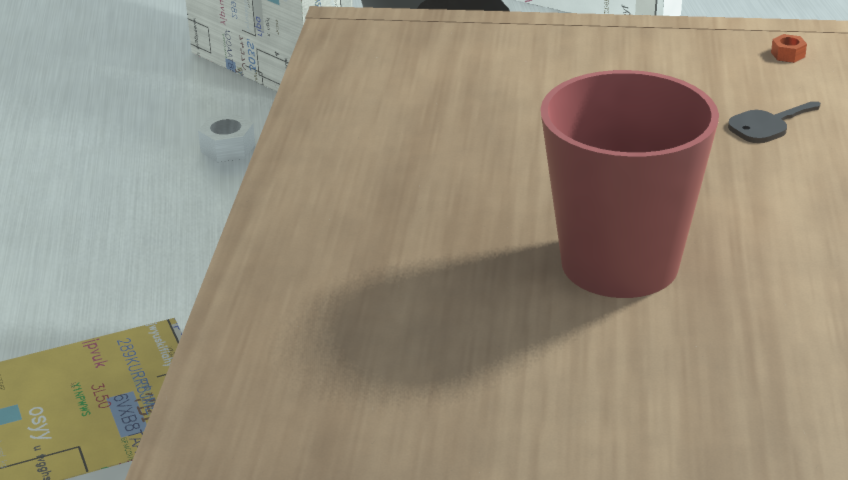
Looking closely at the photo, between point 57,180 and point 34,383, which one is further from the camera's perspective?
point 57,180

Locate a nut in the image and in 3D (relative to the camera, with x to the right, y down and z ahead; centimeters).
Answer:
(788,48), at (19.5, -10.2, 81.6)

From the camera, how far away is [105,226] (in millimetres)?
1141

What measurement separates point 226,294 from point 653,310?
18.2cm

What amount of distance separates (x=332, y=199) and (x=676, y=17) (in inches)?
10.39

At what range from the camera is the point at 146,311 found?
105.1 cm

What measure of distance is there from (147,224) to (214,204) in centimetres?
5.4

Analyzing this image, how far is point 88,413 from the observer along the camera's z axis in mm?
927

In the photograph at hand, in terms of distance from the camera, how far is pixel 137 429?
2.999ft

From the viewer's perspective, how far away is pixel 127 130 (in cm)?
126.1

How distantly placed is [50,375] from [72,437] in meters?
0.064

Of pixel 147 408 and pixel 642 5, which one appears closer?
pixel 147 408

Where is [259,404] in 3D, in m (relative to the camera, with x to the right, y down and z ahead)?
(-0.064, 0.064, 0.593)

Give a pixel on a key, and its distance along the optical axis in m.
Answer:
[766, 123], 0.760 m

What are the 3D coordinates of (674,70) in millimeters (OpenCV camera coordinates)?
(134, -91, 816)

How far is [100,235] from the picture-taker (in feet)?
3.711

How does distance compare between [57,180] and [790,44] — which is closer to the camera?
[790,44]

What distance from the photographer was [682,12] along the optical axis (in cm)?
142.4

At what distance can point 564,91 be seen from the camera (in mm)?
644
